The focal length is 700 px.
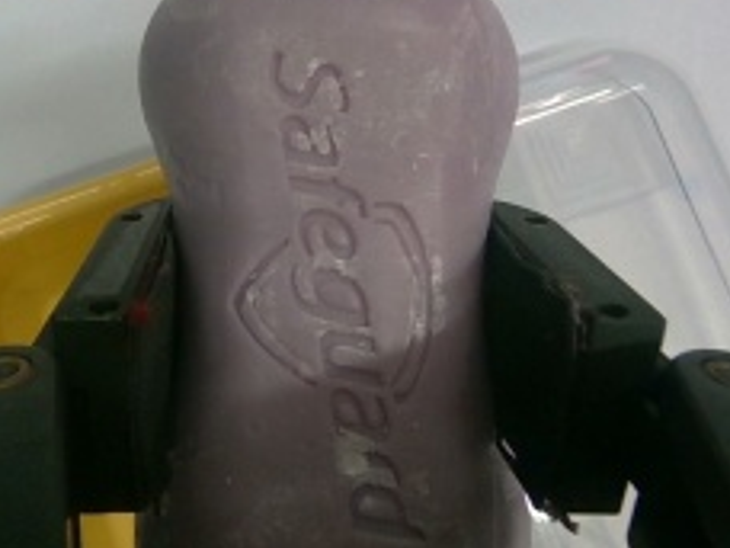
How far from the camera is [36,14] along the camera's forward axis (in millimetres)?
168

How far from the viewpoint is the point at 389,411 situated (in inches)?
3.21

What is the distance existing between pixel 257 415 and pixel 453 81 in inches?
1.77

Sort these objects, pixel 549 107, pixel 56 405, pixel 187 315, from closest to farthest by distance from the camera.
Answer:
pixel 56 405 → pixel 187 315 → pixel 549 107

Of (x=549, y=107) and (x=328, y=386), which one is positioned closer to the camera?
(x=328, y=386)

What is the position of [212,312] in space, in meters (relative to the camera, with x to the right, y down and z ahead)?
(-0.019, 0.005, 0.083)

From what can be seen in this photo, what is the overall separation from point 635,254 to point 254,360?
5.69 inches

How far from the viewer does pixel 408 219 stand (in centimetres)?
8.2

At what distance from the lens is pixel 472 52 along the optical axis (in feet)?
0.277

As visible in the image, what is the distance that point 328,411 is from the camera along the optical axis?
0.264 feet

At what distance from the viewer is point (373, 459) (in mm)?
80

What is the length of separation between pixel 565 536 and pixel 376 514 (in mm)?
124

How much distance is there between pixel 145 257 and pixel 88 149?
10.3 centimetres

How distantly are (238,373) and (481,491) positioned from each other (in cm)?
3.2

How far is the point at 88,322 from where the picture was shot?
0.222 feet

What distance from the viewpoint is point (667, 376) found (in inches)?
2.97

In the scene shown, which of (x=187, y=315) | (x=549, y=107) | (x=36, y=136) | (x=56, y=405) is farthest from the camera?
(x=549, y=107)

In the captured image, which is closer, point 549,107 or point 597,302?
point 597,302

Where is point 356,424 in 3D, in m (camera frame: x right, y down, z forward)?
(-0.001, 0.017, 0.081)

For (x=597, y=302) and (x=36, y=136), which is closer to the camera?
(x=597, y=302)

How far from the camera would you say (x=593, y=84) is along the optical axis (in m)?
0.199

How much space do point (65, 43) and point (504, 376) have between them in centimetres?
14.4

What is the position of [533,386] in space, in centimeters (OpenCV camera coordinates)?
(1.9, 1.3, 8.3)
